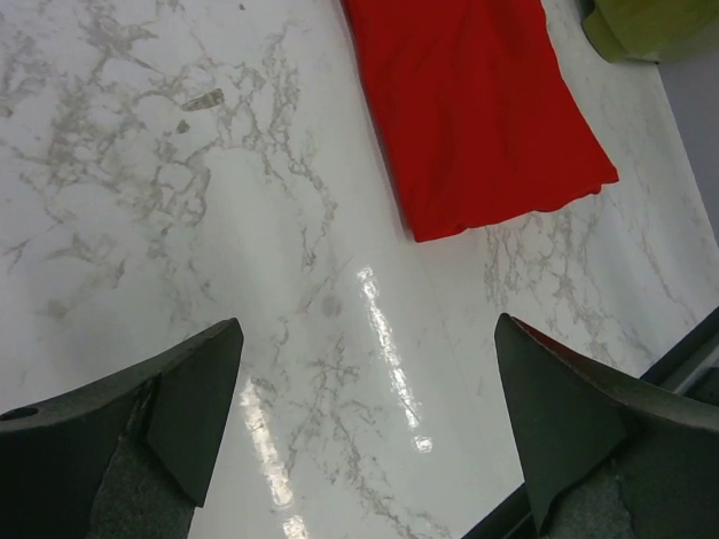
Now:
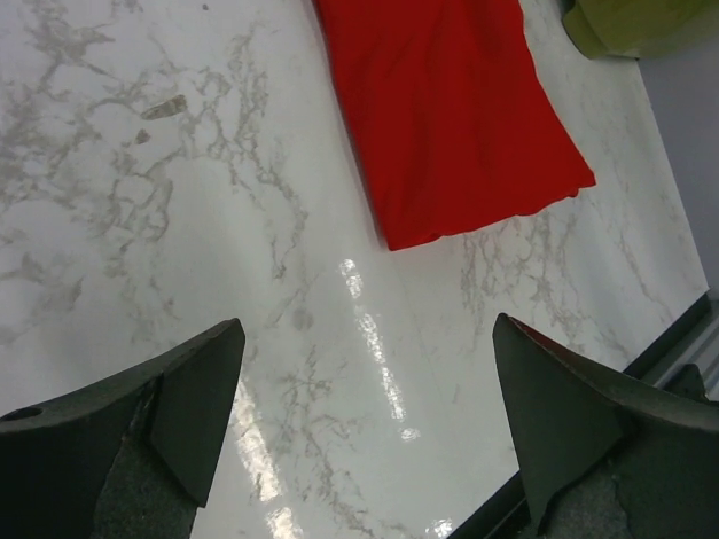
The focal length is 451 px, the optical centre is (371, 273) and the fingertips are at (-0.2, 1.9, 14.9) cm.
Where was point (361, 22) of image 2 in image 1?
[388, 22]
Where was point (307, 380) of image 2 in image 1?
[336, 365]
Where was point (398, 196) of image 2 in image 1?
[424, 189]
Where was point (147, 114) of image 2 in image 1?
[187, 105]
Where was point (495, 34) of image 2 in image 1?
[519, 33]
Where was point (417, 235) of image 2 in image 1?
[443, 228]
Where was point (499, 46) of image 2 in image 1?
[523, 44]
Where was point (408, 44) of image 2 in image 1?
[434, 44]
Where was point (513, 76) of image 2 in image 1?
[537, 73]
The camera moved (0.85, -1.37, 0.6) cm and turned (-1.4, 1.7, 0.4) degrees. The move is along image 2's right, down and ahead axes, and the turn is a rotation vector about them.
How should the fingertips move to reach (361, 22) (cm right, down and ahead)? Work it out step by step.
Same point in image 1: (388, 22)
Lens distortion: small
Without the rotation = (388, 22) rotated by (1.4, -1.7, -0.4) degrees = (373, 7)
Parallax in y = 7 − 22 = -15 px
Pixels from centre = 7 − 273 = -266 px
Depth = (focal length × move down − pixels from centre × move ahead) ÷ parallax = (451 × (-1.37) − (-266) × 0.6) ÷ (-15) = (-617.87 − (-159.6)) ÷ (-15) = -458.27 ÷ (-15) = 30.6 cm
Right of the camera ≈ -0.6 cm
Down from the camera ≈ -17.3 cm
From the fingertips = (right, down, depth) − fingertips = (-0.6, -17.3, 30.6) − (-0.2, 1.9, 14.9) = (-0.4, -19.2, 15.7) cm
If I closed now, would that point be between the fingertips? no
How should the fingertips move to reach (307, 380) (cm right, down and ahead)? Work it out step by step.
Same point in image 1: (336, 365)
Lens distortion: small
Without the rotation = (336, 365) rotated by (1.4, -1.7, -0.4) degrees = (323, 354)
Parallax in y = 354 − 380 = -26 px
Pixels from centre = 354 − 273 = 81 px
Depth = (focal length × move down − pixels from centre × move ahead) ÷ parallax = (451 × (-1.37) − 81 × 0.6) ÷ (-26) = (-617.87 − 48.6) ÷ (-26) = -666.47 ÷ (-26) = 25.6 cm
Right of the camera = (x − centre x) × depth ÷ focal length = (307 − 371) × 25.6 ÷ 451 = -3.6 cm
Down from the camera = (y − centre y) × depth ÷ focal length = (380 − 273) × 25.6 ÷ 451 = 6.1 cm
From the fingertips = (right, down, depth) − fingertips = (-3.6, 6.1, 25.6) − (-0.2, 1.9, 14.9) = (-3.4, 4.2, 10.7) cm
If I closed now, would that point be between the fingertips? no
